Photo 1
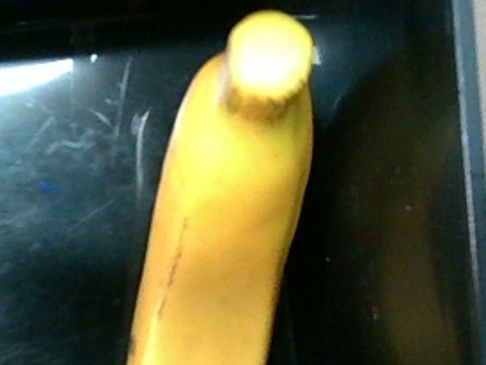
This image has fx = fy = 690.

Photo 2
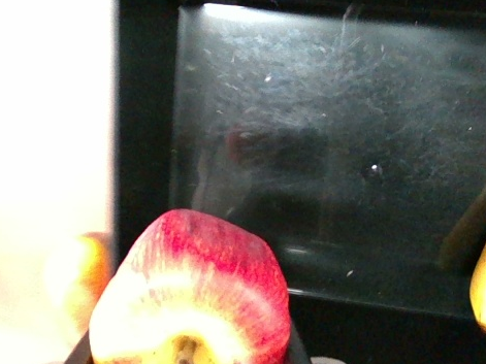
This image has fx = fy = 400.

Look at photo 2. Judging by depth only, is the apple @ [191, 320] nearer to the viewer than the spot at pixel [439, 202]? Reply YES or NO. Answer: YES.
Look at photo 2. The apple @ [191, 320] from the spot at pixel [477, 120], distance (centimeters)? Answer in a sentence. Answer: Going straight from the apple @ [191, 320] to the spot at pixel [477, 120] covers 24.7 cm.
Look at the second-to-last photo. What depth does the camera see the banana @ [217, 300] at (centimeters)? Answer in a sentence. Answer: Along the camera's viewing axis, the banana @ [217, 300] is 17.9 cm out.
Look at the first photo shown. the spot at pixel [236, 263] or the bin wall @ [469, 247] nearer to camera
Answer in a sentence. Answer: Looking at the spot at pixel [236, 263] and the bin wall @ [469, 247], the camera sits closer to the bin wall @ [469, 247].
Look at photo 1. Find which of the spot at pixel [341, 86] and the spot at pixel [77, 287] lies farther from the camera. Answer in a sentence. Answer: Of the spot at pixel [341, 86] and the spot at pixel [77, 287], the more distant from the viewpoint is the spot at pixel [77, 287].
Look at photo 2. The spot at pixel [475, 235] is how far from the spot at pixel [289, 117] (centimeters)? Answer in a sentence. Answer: Going straight from the spot at pixel [289, 117] to the spot at pixel [475, 235] covers 16.3 cm.
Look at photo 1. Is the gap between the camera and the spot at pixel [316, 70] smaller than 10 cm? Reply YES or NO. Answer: NO.
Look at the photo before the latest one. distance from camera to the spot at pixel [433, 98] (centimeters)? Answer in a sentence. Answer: The estimated depth of the spot at pixel [433, 98] from the camera is 13.5 cm.
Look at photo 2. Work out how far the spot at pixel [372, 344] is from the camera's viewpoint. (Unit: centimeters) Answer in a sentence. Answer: Looking through the camera, the spot at pixel [372, 344] is about 29.0 cm away.
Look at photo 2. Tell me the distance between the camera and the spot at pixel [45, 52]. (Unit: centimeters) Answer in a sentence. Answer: Seen from the camera, the spot at pixel [45, 52] lies at a depth of 28.9 cm.
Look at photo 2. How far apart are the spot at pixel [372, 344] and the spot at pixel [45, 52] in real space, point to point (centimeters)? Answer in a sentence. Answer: A straight line from the spot at pixel [372, 344] to the spot at pixel [45, 52] would be 32.0 cm long.
